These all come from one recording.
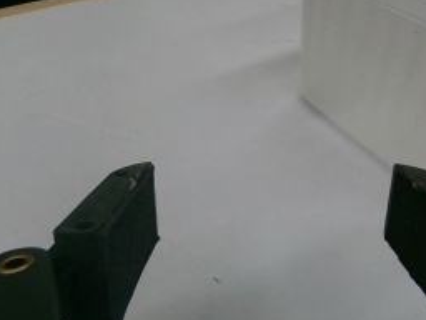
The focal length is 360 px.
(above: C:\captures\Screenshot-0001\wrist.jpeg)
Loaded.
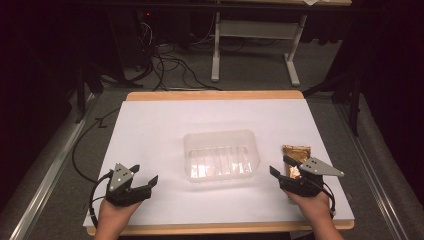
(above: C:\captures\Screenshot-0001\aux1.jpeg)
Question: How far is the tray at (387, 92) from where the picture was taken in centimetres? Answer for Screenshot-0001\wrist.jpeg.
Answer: approx. 19.3 centimeters

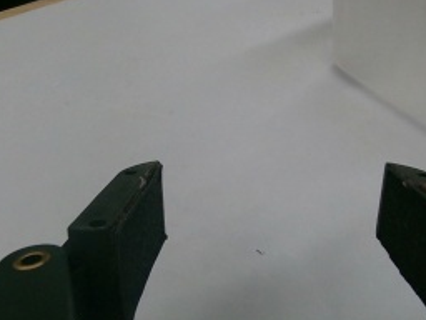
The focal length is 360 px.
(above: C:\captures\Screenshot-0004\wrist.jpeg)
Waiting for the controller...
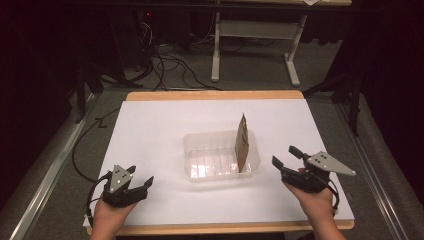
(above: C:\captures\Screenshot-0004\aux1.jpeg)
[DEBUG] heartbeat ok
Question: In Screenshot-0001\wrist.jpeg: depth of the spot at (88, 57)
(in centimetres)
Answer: approx. 32.6 centimeters

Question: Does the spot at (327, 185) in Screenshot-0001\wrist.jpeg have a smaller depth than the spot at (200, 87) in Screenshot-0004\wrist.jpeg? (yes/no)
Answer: yes

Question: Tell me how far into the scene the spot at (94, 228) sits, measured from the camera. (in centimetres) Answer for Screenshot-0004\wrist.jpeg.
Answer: approx. 6.9 centimeters

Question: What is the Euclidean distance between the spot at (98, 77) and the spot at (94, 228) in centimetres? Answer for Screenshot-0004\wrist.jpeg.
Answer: approx. 24.5 centimeters

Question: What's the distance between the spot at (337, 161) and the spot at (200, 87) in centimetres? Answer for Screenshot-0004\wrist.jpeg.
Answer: approx. 11.6 centimeters

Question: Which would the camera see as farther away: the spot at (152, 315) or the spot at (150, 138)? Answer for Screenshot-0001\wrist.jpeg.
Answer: the spot at (150, 138)

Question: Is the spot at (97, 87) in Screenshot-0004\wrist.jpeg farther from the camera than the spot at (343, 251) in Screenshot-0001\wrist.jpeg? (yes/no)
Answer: yes

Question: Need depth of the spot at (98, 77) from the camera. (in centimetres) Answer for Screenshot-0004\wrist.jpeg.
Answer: approx. 29.2 centimeters

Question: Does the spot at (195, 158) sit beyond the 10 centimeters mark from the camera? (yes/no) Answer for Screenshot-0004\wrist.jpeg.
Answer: yes

